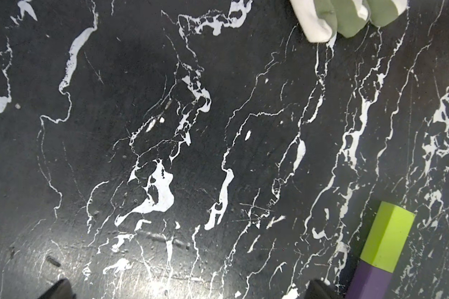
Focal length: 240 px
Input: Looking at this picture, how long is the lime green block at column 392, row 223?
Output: approx. 5.9 cm
